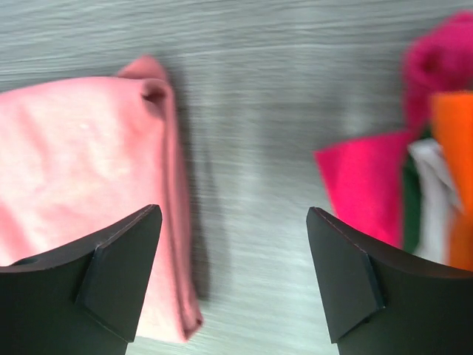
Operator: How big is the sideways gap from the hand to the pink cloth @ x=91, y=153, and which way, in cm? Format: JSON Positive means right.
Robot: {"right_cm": -9.6}
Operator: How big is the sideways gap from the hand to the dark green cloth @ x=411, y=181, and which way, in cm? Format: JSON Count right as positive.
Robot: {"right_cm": 8.5}
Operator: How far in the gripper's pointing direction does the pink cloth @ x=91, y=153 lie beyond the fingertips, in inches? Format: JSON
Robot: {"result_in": 2.2}
